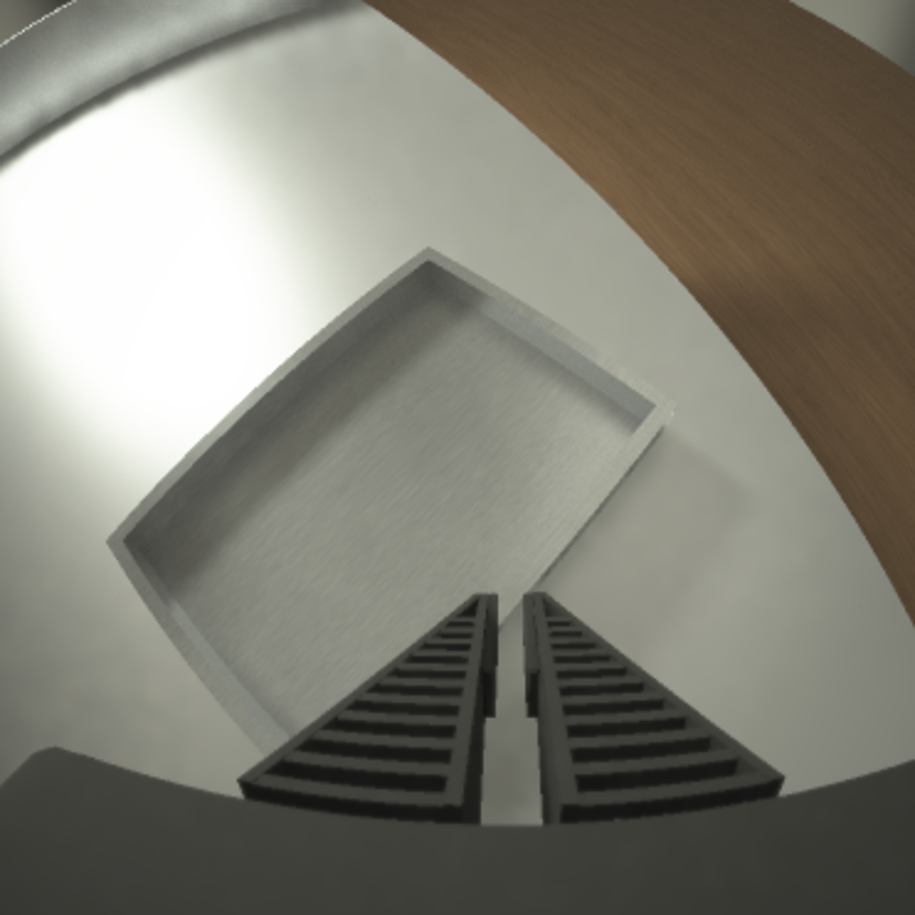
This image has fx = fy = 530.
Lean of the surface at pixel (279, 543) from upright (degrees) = 90
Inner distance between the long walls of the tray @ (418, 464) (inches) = 5
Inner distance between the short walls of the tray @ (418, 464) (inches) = 8
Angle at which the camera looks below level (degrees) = 64
